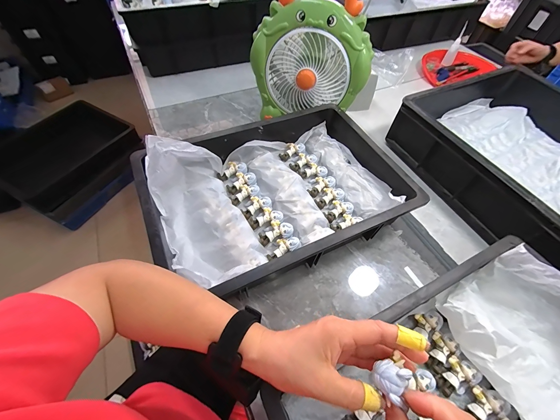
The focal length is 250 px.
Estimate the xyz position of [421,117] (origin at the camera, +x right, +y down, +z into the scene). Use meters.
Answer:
(0.293, -0.191, 0.517)

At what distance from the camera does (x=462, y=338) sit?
0.351 metres

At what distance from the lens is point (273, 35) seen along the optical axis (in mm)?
486

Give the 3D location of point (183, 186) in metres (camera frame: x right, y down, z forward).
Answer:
(-0.183, -0.044, 0.474)

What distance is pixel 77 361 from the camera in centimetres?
22.0

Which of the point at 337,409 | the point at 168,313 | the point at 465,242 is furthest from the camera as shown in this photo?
the point at 465,242

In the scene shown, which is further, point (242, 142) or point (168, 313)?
point (242, 142)

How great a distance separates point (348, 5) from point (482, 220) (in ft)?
1.545

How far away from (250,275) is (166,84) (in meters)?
0.798

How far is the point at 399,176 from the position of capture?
18.15 inches

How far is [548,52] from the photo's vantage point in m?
0.866

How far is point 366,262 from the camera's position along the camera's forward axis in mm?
454

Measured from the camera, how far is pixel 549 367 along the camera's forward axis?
33.5 cm

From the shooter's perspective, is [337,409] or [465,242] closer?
[337,409]

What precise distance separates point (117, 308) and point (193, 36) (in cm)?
81.6

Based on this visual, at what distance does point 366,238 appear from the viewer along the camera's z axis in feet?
1.537

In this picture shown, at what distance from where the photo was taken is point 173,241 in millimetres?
411

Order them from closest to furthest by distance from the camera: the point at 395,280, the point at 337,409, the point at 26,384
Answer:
the point at 26,384 → the point at 337,409 → the point at 395,280

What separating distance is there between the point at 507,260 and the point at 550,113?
0.510 meters

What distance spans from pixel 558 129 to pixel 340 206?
601 mm

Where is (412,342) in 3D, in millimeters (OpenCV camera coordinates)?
(113, 113, 213)

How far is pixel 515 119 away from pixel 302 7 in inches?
23.48

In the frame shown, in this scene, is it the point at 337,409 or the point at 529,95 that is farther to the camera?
the point at 529,95
